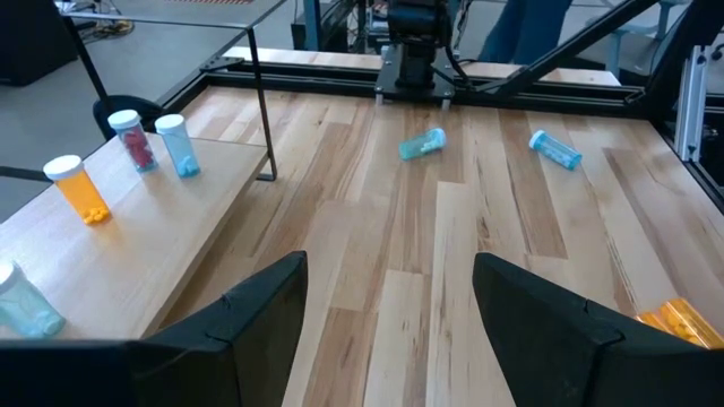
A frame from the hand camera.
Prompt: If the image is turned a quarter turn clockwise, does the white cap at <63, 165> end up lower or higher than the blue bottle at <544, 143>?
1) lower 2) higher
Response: 2

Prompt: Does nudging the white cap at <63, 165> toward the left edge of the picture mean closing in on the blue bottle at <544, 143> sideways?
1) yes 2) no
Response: 2

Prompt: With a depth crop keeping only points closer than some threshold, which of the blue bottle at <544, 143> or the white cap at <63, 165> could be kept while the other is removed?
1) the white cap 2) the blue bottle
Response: 1

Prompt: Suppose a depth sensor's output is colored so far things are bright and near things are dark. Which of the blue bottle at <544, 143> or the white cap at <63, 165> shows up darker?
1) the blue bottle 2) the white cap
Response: 2

